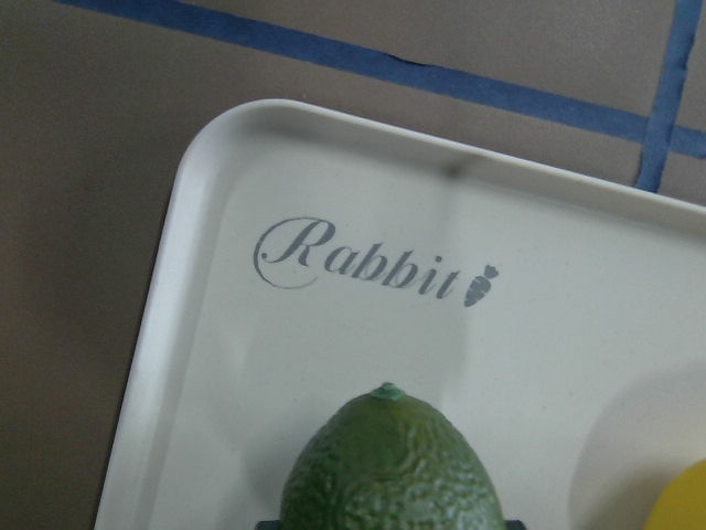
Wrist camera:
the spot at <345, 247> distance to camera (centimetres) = 18.7
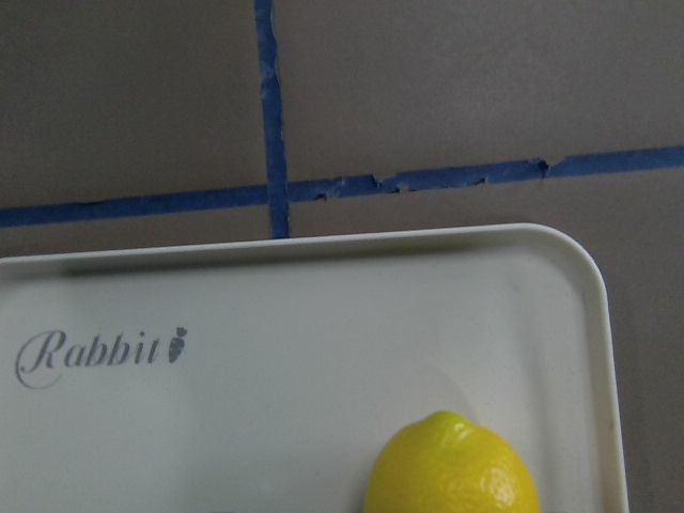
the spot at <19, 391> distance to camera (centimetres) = 24.3
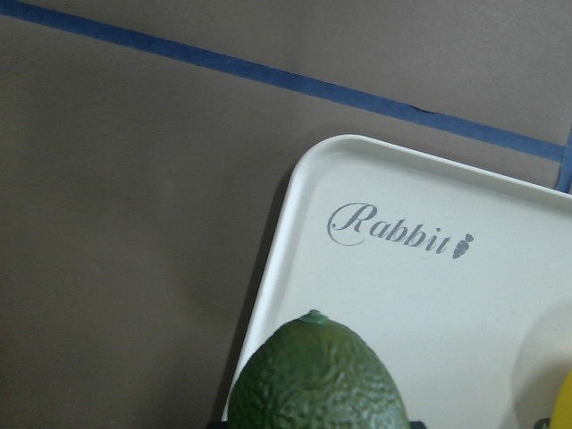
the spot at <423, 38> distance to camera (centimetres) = 25.1
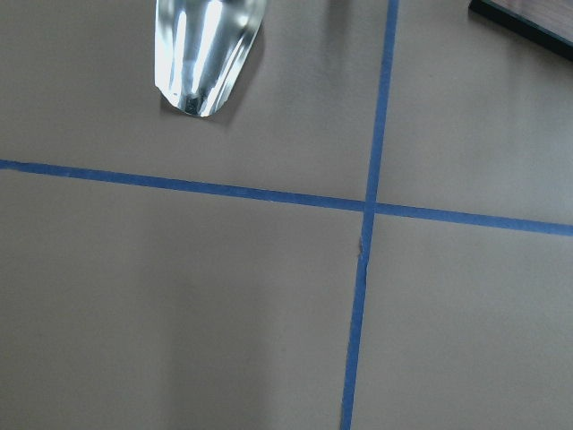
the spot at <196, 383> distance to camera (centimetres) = 37.4
